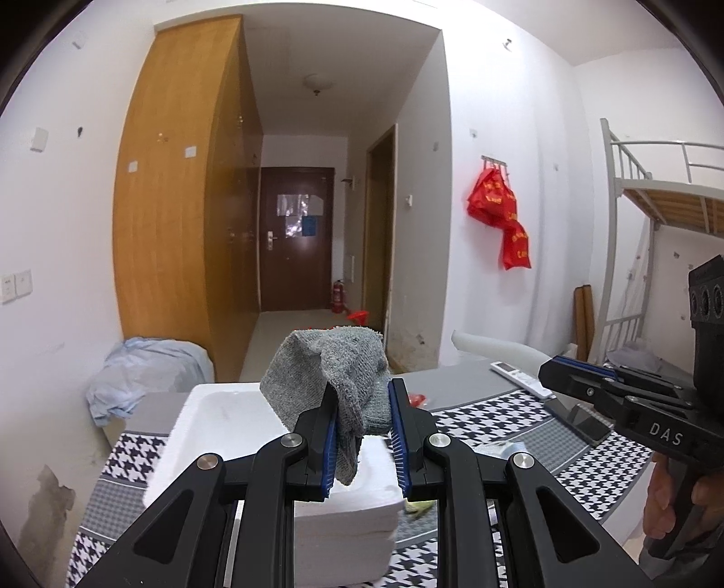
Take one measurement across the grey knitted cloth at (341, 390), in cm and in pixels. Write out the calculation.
Real size ~ 5.6 cm
Endpoints: (287, 335), (386, 435)
Size in the image = sqrt((386 - 287)**2 + (435 - 335)**2) = 141 px
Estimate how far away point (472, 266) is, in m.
1.49
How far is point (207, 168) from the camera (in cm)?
108.1
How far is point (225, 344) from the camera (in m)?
1.64
